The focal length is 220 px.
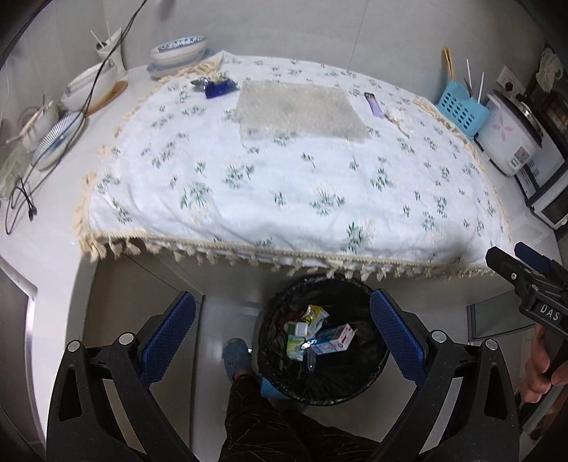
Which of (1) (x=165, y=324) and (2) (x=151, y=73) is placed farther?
(2) (x=151, y=73)

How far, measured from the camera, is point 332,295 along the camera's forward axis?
0.496 meters

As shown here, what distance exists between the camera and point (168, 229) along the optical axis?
0.794ft

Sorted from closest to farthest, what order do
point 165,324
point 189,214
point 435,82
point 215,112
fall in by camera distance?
point 165,324 < point 189,214 < point 215,112 < point 435,82

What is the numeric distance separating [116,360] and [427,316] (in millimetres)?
1419

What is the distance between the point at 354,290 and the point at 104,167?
0.533m

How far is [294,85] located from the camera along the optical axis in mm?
394

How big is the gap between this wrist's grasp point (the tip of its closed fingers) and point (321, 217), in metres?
0.133

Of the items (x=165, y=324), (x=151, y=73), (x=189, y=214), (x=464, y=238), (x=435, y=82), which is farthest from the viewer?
(x=435, y=82)

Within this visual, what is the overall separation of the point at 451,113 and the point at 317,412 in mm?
1281

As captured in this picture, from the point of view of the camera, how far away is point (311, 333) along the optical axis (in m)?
0.566

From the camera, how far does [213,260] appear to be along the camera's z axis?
31.8 cm

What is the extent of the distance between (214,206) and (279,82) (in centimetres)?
34.3

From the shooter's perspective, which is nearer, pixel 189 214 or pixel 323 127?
pixel 189 214

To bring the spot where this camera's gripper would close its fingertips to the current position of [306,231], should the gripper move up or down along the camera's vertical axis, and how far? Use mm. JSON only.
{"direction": "up", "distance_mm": 38}

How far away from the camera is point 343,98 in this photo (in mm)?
390

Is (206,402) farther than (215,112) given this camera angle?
Yes

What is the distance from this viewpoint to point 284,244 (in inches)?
10.06

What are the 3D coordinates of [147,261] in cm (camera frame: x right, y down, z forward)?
(-29.9, 6.0, 41.7)

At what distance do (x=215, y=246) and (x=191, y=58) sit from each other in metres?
0.472

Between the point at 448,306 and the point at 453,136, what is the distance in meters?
1.145

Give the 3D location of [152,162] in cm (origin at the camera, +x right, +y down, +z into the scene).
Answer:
(-18.6, -10.2, 26.3)

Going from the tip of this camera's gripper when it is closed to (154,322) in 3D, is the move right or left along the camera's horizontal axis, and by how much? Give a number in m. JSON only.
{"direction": "left", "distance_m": 0.052}

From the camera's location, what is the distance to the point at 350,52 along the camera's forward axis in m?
0.437

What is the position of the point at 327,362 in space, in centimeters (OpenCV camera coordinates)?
(12.7, 35.6, 52.3)

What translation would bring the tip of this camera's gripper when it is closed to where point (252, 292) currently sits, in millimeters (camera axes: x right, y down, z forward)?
(-98, 160, 576)

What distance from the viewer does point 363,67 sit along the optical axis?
1.548 ft
